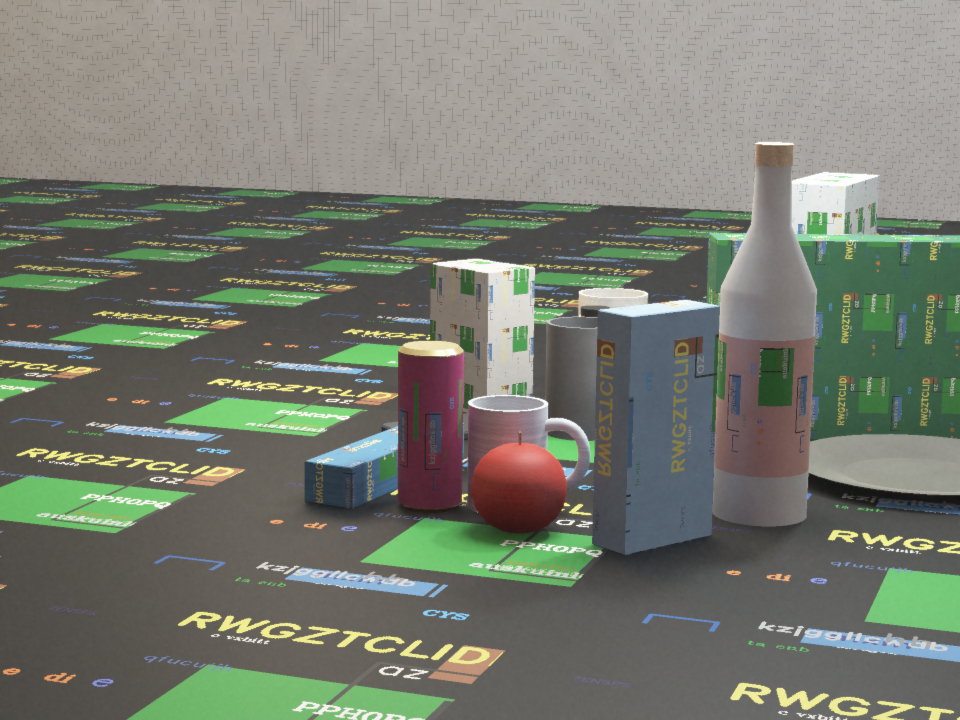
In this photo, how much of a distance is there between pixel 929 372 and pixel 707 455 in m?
0.434

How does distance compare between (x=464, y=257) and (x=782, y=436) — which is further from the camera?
(x=464, y=257)

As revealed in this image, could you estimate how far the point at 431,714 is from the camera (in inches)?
41.24

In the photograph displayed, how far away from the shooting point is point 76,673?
1.106 m

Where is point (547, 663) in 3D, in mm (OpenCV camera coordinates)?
(42, 189, 1134)

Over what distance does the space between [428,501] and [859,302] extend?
0.510 m

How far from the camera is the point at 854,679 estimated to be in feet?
3.652

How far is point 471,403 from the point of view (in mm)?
1487

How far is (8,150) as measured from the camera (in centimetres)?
458.1

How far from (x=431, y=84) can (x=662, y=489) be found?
289.8cm

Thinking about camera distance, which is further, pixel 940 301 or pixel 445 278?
pixel 445 278

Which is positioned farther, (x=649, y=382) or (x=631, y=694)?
(x=649, y=382)

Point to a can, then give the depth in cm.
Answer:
[430, 426], 146.3 cm

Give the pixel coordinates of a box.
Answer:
[486, 323]

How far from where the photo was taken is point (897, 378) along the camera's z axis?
1753 mm

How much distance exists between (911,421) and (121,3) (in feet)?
10.107

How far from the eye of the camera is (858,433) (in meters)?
1.761

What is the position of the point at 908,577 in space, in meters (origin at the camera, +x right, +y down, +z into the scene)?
(0.311, 0.158, 1.323)

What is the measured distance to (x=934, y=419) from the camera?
176.1cm
